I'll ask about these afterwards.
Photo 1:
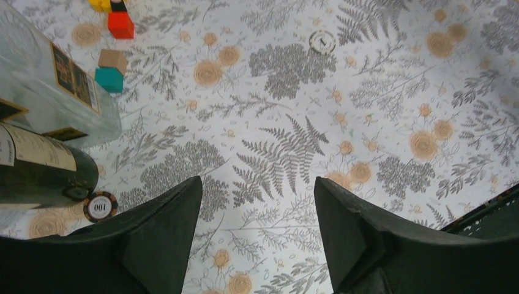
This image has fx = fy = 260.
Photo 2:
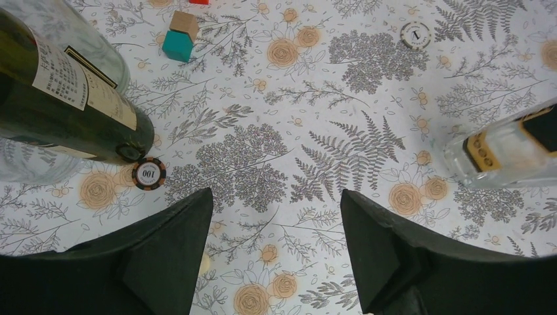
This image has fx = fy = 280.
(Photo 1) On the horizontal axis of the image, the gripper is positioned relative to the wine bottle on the right.
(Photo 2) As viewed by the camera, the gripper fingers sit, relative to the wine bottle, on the right.
